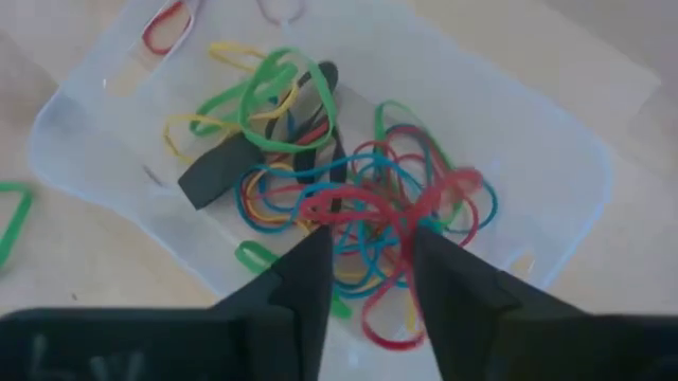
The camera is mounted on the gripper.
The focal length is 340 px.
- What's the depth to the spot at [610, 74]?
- 195 mm
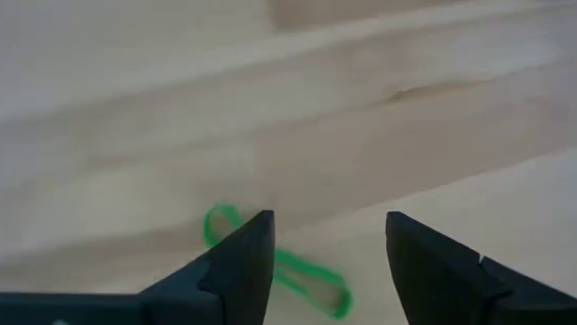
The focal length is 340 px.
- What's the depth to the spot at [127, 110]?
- 151 mm
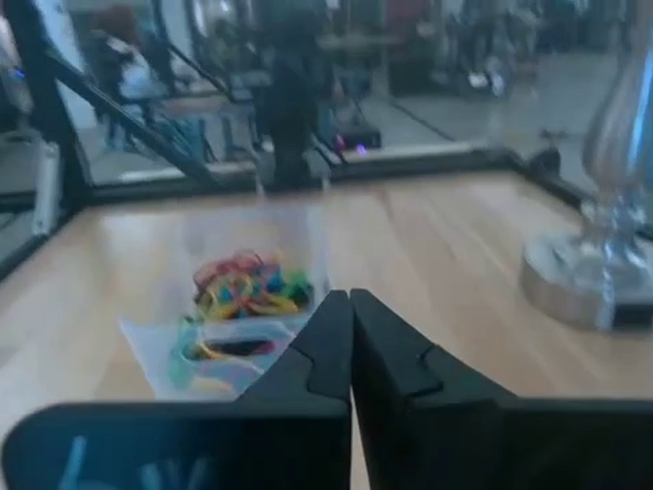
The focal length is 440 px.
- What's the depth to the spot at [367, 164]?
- 757 mm
